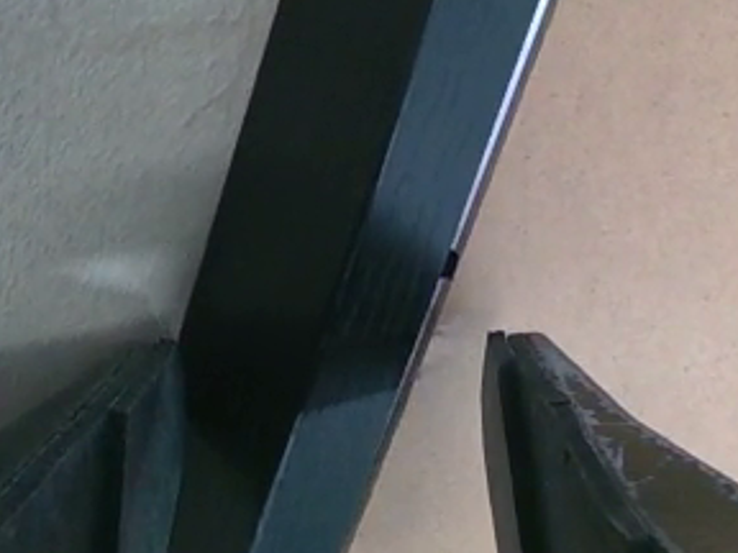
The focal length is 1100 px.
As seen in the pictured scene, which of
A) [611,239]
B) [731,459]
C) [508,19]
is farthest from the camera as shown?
[731,459]

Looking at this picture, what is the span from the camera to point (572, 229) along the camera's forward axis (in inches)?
6.50

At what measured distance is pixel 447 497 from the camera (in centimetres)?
17.9

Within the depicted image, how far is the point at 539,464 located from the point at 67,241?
0.203 feet

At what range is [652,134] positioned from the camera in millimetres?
164

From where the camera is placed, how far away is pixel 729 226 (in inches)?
6.99

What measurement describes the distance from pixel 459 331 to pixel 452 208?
36 millimetres

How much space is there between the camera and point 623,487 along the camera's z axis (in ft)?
0.30

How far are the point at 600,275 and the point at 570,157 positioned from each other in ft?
0.07

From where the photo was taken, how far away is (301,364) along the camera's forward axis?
0.14m

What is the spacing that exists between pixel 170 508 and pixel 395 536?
0.150ft

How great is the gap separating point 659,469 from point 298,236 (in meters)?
0.05

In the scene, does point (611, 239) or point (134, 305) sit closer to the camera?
point (134, 305)

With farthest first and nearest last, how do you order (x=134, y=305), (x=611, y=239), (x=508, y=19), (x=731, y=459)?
(x=731, y=459), (x=611, y=239), (x=134, y=305), (x=508, y=19)

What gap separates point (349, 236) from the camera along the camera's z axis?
12.9 centimetres

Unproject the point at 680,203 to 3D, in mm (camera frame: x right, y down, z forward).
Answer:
(49, -12, 171)

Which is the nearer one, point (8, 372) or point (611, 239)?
point (8, 372)

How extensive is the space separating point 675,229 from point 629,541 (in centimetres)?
10.0

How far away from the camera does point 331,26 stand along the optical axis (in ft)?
0.43

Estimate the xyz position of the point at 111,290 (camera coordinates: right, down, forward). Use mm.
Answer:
(-33, 2, 143)

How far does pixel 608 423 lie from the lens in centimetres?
10.9

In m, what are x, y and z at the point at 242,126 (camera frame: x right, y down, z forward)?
(-0.016, -0.019, 0.141)
